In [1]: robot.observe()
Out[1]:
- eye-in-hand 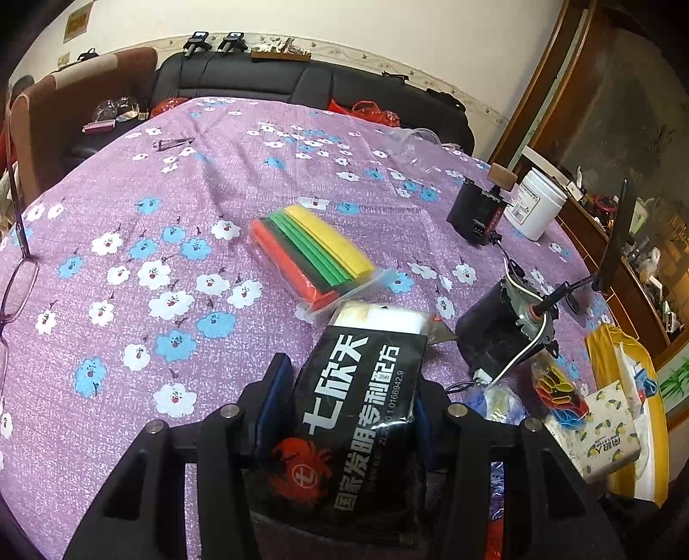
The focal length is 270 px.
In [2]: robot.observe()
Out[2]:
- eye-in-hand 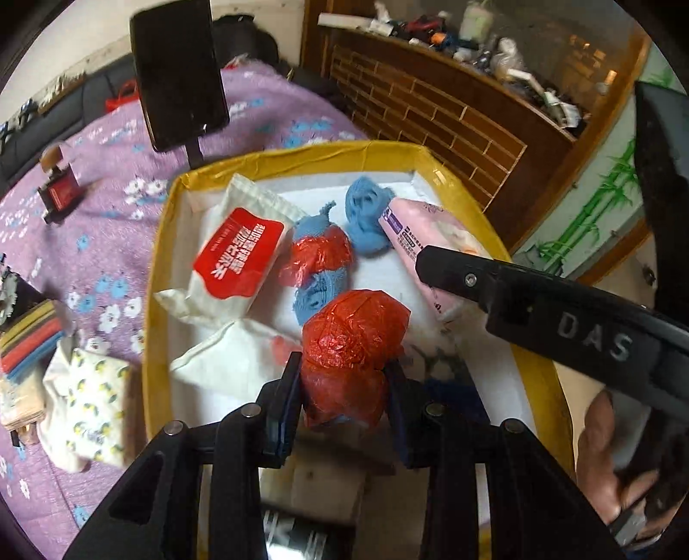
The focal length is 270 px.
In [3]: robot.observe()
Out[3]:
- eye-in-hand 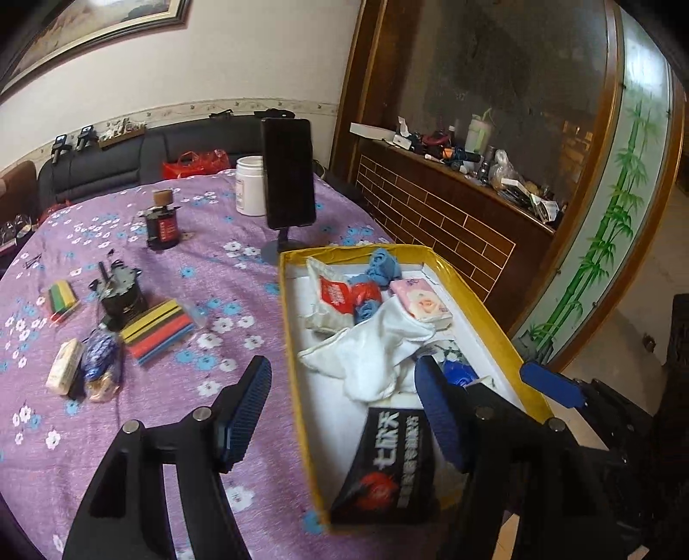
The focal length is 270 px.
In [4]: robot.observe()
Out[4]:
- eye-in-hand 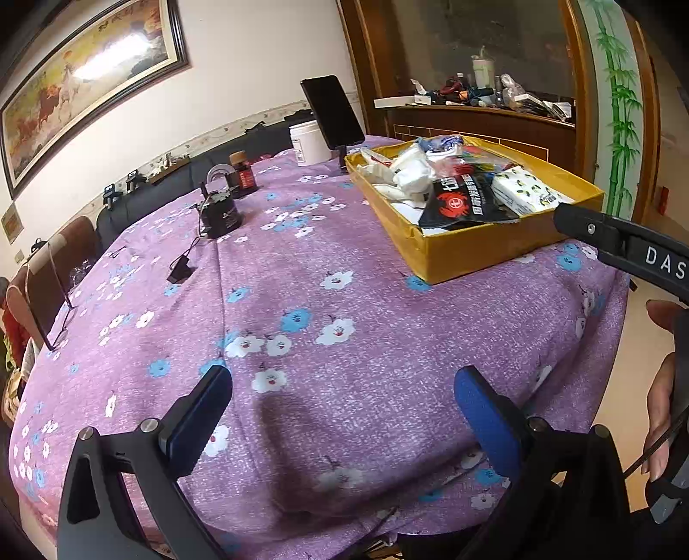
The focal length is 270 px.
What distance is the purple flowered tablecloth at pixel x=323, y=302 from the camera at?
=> 19.2 centimetres
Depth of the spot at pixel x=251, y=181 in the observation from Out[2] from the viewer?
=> 18.2 centimetres
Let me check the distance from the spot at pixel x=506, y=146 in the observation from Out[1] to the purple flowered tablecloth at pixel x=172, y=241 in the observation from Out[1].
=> 177.2 centimetres
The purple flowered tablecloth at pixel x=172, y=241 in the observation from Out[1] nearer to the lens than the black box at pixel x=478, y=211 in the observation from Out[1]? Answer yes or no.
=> Yes
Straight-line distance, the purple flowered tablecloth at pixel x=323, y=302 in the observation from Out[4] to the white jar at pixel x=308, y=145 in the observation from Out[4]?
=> 49.3 centimetres
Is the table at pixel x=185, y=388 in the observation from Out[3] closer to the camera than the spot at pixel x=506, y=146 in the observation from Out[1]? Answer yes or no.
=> Yes
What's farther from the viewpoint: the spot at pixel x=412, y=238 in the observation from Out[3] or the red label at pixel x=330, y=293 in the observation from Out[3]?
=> The spot at pixel x=412, y=238 in the observation from Out[3]
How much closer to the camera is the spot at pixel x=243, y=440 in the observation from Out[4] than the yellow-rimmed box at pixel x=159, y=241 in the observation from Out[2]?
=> 2.9 centimetres
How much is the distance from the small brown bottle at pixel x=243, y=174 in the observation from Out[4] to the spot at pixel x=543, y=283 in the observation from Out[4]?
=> 50.9 centimetres
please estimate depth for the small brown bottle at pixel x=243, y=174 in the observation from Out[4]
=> 45.9 centimetres
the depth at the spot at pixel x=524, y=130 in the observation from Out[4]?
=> 64.1 centimetres
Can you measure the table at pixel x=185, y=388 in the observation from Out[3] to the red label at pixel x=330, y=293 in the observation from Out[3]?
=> 18.2 centimetres
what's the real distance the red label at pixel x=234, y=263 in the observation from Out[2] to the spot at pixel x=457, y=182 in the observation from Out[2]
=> 18.1 centimetres
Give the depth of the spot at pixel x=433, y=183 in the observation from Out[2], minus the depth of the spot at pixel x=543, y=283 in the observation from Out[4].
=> 6.1 centimetres
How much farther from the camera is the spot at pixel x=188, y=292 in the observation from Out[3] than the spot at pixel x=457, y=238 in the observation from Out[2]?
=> 16.5 centimetres
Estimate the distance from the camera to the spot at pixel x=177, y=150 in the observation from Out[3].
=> 109.9 centimetres
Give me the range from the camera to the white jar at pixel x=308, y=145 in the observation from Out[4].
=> 54.1 centimetres
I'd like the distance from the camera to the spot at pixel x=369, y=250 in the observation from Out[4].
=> 23.2 centimetres
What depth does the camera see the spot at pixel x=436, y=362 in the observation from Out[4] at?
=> 13.3 centimetres
